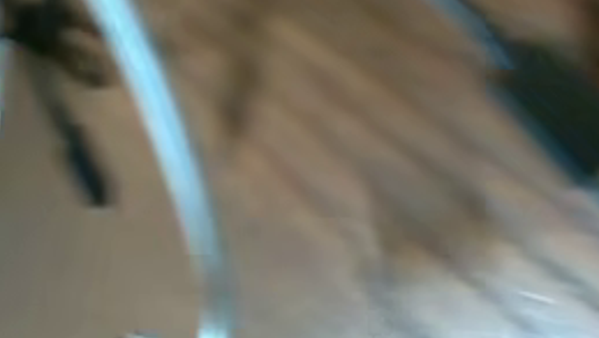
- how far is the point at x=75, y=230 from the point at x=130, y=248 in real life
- ~1.3 in.
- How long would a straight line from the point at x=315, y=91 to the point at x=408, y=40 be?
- ~1.1 in.
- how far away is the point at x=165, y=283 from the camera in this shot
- ~9.4 in.
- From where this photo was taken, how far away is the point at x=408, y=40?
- ~7.2 in.
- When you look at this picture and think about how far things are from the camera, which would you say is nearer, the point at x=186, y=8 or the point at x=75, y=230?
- The point at x=186, y=8.
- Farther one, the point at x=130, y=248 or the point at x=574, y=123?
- The point at x=130, y=248.
